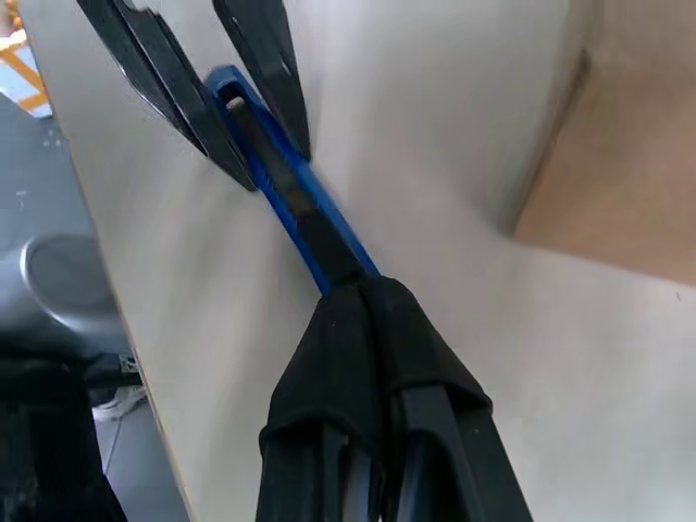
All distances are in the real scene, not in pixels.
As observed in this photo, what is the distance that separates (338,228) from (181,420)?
6.1 cm

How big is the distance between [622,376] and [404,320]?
5.8cm

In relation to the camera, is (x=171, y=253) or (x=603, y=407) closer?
(x=603, y=407)

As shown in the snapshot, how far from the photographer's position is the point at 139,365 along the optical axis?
0.375ft

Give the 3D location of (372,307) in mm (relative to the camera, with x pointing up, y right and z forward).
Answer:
(-9, 6, 75)

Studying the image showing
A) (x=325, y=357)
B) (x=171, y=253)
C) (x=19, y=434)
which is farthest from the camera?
(x=19, y=434)

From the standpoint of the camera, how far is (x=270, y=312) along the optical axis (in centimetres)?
11.3

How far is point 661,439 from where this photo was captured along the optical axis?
88 mm

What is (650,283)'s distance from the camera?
3.92 inches

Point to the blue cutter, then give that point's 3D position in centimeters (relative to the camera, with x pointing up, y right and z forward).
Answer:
(278,179), at (2.1, -1.7, 11.6)

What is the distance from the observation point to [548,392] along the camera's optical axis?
94 millimetres

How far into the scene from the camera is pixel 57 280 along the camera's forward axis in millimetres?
298

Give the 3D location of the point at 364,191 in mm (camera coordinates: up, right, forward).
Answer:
(19, 7, 125)

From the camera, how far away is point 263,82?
11.0 centimetres

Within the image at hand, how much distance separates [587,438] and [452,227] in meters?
0.057

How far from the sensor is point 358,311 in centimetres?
7.3

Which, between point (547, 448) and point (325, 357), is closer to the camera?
point (325, 357)

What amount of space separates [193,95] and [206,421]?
0.082 m
